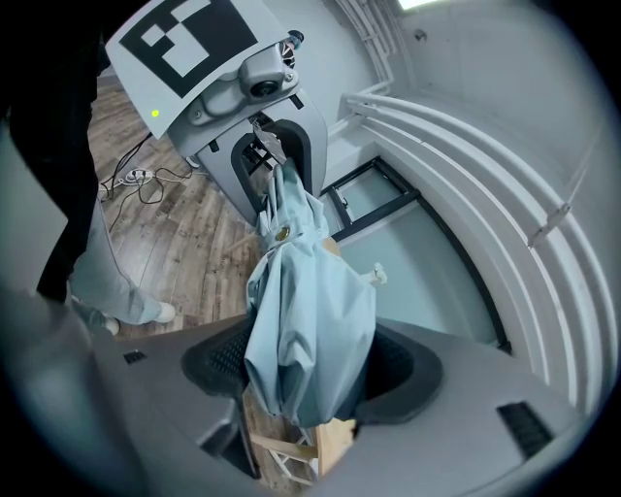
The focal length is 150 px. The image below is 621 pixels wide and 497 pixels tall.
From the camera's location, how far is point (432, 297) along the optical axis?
1.011m

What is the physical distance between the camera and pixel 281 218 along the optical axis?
0.131 meters

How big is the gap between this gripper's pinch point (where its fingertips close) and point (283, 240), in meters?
0.058

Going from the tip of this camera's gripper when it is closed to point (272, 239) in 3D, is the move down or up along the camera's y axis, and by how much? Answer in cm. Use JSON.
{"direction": "up", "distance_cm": 5.7}

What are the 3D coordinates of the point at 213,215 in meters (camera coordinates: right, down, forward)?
(-0.903, -0.266, 1.184)

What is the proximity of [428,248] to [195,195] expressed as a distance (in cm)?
223.2

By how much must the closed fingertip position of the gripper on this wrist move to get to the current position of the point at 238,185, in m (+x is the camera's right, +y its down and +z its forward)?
(-0.055, -0.102, 0.004)

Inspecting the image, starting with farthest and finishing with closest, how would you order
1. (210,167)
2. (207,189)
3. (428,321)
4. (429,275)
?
(207,189) > (429,275) > (428,321) > (210,167)

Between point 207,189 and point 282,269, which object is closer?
point 282,269

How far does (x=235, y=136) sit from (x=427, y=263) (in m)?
1.570

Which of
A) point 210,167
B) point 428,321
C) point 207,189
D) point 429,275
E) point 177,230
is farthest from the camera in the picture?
point 207,189

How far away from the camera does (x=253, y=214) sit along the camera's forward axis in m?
0.131

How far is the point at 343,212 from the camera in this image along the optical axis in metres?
1.872

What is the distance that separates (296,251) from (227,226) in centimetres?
142.2

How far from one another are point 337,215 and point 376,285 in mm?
1059

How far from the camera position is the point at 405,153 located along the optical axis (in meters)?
1.330

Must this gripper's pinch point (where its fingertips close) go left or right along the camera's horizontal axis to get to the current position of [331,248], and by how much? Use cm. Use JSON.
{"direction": "right", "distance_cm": 16.5}

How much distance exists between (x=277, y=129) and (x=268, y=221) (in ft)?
0.270

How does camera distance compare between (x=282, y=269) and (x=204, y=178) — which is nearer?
(x=282, y=269)

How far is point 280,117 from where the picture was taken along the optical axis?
9.0cm

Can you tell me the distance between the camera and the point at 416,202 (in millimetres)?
1394

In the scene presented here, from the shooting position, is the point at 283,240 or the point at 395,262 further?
the point at 395,262

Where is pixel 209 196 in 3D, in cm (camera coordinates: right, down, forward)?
(-100.4, -46.2, 121.6)

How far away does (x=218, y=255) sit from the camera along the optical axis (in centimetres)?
106.0

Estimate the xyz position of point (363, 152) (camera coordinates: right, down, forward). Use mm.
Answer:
(735, -1303, 1827)

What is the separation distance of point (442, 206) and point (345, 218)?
3.519 feet

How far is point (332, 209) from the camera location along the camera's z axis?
2.075 metres
